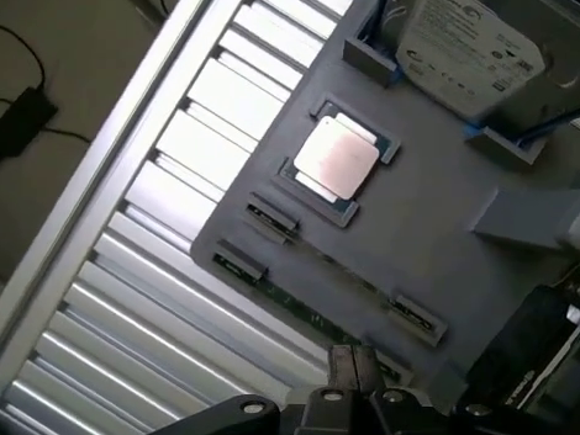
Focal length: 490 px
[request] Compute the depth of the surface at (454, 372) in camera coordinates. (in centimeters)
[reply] about 28.8 centimeters
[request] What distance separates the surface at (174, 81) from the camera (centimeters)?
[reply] about 32.4 centimeters
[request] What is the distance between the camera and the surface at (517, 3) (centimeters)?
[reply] about 16.8 centimeters
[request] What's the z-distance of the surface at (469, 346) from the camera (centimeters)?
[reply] about 30.4 centimeters
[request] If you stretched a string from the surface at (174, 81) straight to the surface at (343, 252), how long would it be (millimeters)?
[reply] about 157 millimeters
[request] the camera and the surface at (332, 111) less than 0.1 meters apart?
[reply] no
